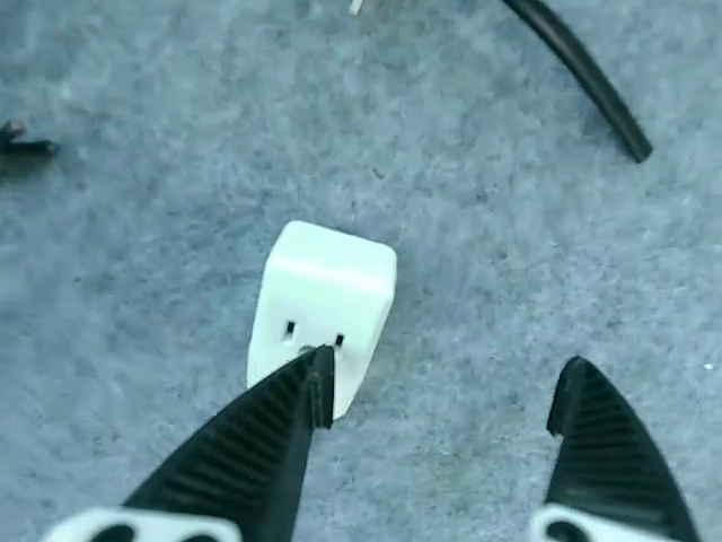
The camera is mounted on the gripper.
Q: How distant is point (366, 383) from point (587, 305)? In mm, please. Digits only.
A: 66
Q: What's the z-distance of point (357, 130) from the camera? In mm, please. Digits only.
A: 121
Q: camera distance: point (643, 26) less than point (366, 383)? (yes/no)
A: Yes.
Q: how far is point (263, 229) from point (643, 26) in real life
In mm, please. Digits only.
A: 99
